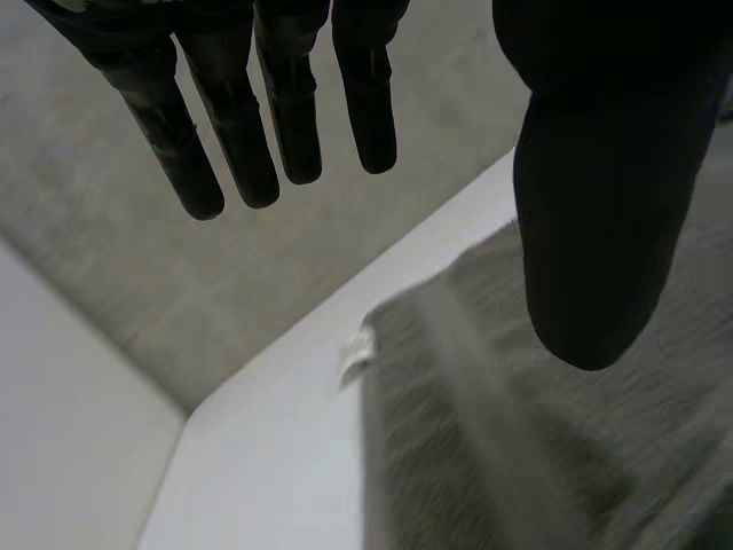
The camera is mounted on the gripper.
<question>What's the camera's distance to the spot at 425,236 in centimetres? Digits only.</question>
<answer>62.0</answer>
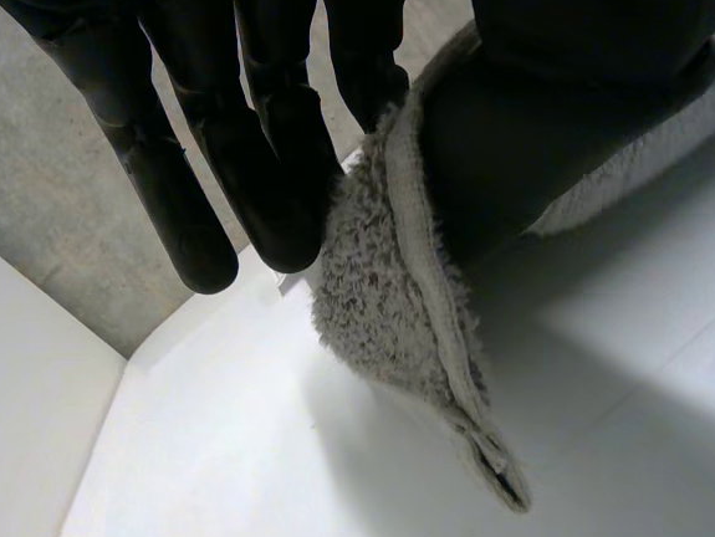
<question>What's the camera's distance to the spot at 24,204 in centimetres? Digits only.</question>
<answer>55.8</answer>
